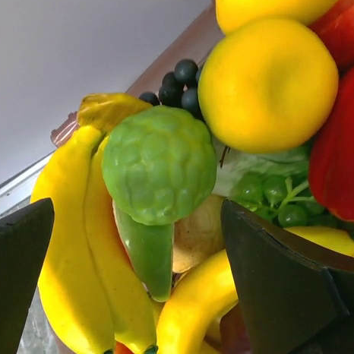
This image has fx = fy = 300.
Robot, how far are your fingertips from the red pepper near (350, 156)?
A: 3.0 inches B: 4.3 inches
B
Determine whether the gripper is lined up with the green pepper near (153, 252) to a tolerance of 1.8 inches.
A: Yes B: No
B
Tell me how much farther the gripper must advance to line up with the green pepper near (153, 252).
0.3 inches
